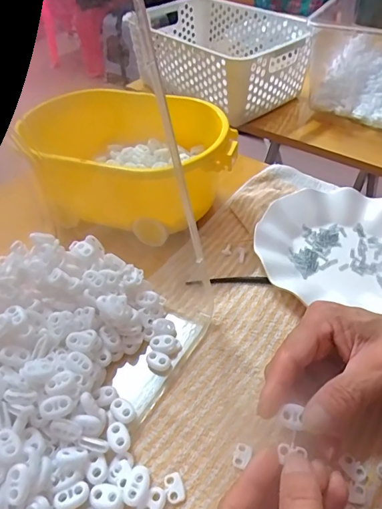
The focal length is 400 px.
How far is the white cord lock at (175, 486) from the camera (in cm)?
27.5
